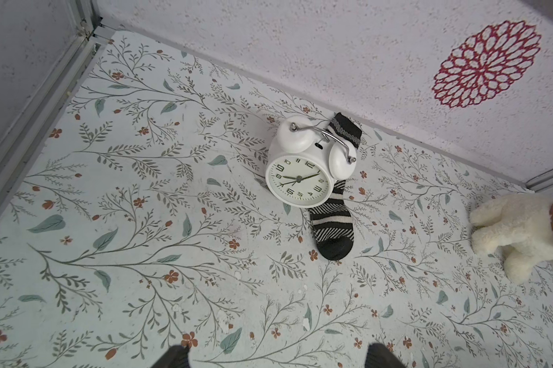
How much jaw opening does the white alarm clock require? Give it in inches. Reply in plain English. Answer: The white alarm clock measures 4.1 inches across.
How far does the camera sit from the white plush dog? Give it in inches. Reply in plain English. Answer: Seen from the camera, the white plush dog lies at a depth of 19.3 inches.
How far from the camera would you say the sock @ <331, 219> is? Give it in inches. Reply in plain English. Answer: In camera coordinates, the sock @ <331, 219> has a depth of 16.4 inches.
